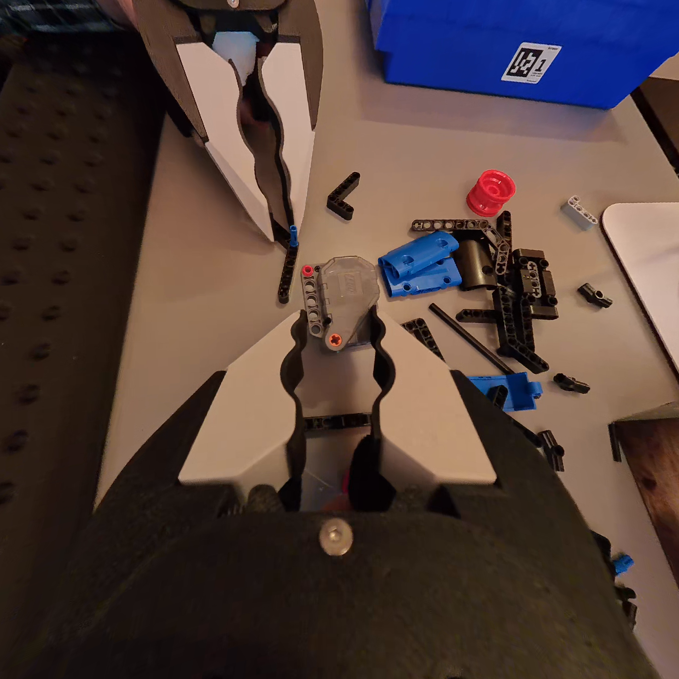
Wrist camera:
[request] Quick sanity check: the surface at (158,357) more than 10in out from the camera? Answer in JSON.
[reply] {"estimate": false}
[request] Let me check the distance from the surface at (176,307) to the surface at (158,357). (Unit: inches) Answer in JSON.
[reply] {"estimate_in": 1.3}
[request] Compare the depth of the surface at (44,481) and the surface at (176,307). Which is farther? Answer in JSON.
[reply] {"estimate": "surface at (176,307)"}
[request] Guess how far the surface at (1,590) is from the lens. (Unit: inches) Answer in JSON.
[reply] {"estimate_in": 4.5}
